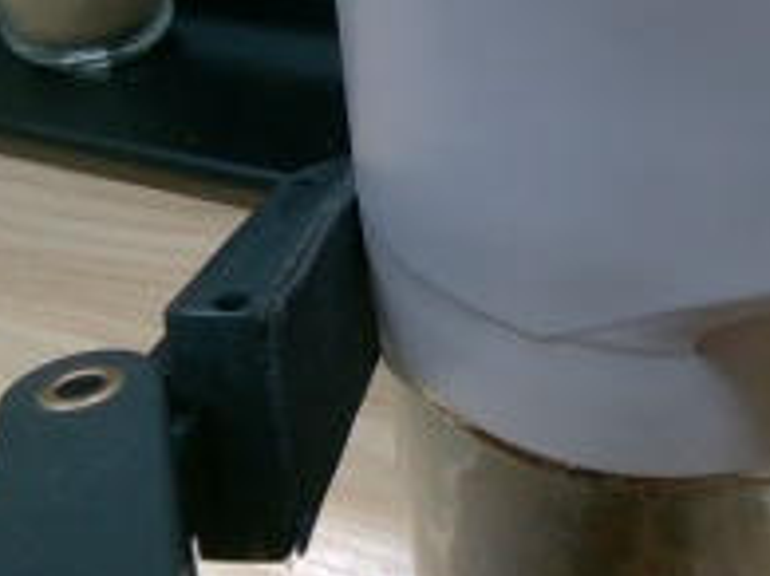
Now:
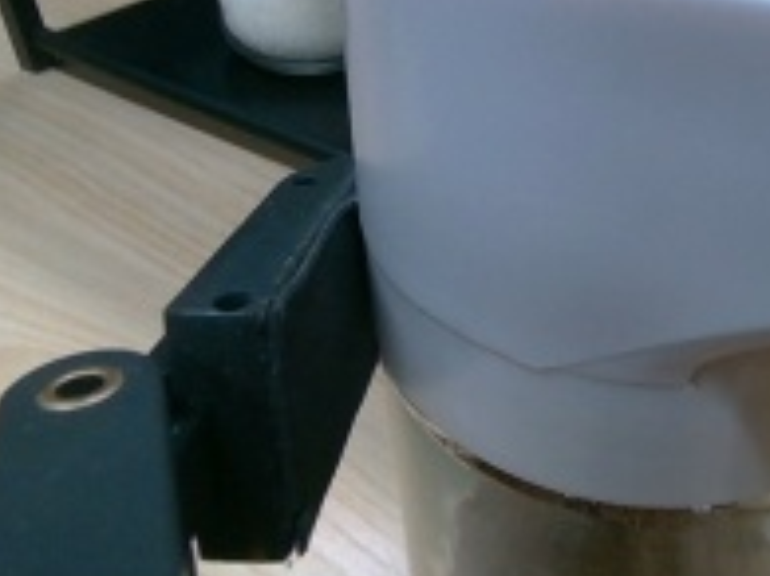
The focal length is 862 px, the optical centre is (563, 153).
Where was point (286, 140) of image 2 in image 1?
out of view
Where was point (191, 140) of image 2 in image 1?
out of view
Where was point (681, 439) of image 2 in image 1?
moved
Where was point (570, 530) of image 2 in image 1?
on the gripper
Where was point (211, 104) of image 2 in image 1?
out of view
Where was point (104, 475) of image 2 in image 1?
on the gripper
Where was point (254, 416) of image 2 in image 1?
on the gripper
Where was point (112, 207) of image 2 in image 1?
out of view
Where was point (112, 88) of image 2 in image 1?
out of view
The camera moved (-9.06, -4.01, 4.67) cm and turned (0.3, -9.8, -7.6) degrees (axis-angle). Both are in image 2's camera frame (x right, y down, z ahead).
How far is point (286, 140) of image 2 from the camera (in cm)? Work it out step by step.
In image 1: out of view, so can't triangulate
Depth ≈ 27.8 cm
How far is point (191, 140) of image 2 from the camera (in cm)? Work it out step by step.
In image 1: out of view, so can't triangulate
Depth ≈ 29.8 cm
